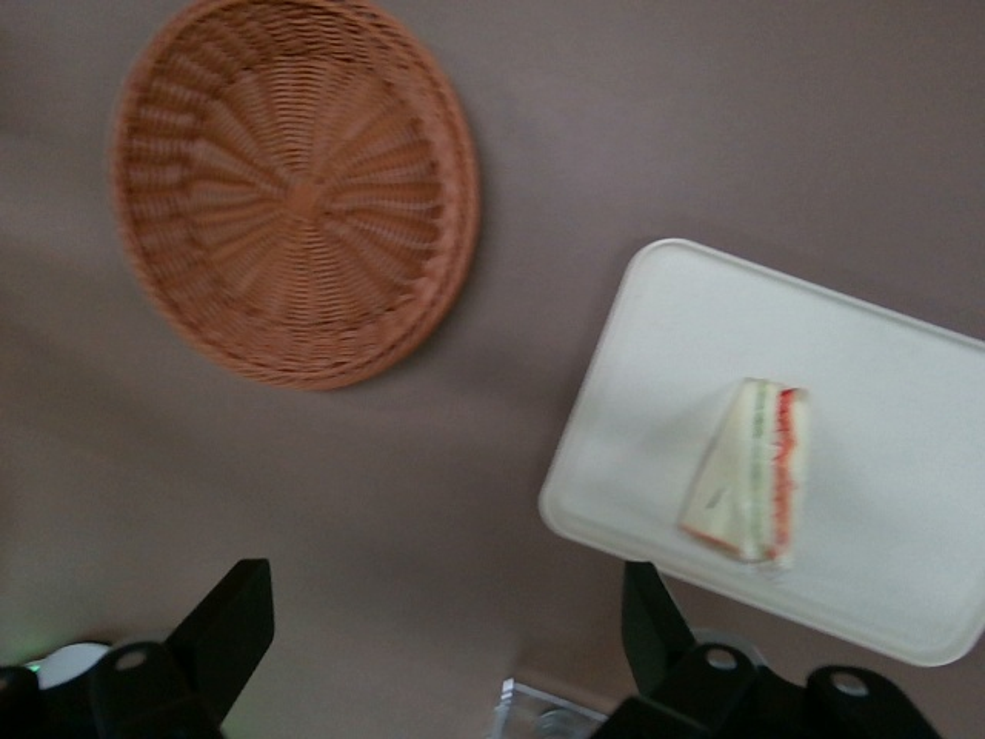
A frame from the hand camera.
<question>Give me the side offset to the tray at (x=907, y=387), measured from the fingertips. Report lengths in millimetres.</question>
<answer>right by 331mm</answer>
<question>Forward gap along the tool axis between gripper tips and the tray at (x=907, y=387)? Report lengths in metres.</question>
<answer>0.296m</answer>
